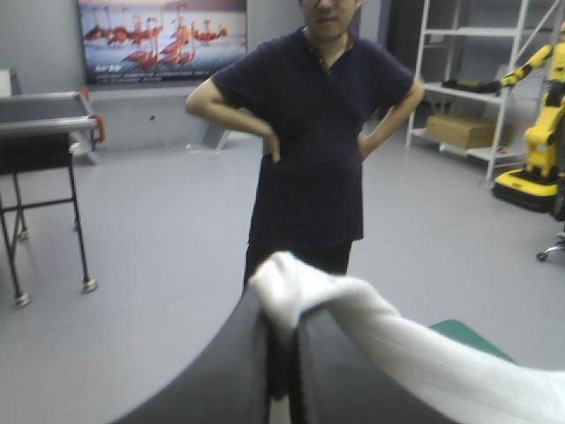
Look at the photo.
[request] Estimate the camera's range to the spot at (335, 408). Use cm. Roughly is fine.
[reply] 6 cm.
[request] From where this photo was taken, how far away is the spot at (274, 224), in cm? Roughly is fine.
[reply] 144 cm.
[request] The spot at (207, 66) — depth, in cm? Roughly is fine.
[reply] 500 cm.
